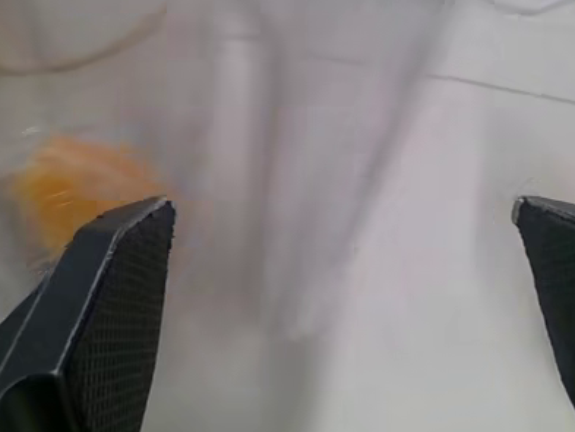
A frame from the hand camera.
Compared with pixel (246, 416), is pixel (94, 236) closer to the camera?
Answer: yes
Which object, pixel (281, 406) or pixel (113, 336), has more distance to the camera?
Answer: pixel (281, 406)
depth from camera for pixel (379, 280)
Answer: 23.7 cm
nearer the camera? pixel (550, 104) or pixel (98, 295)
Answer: pixel (98, 295)
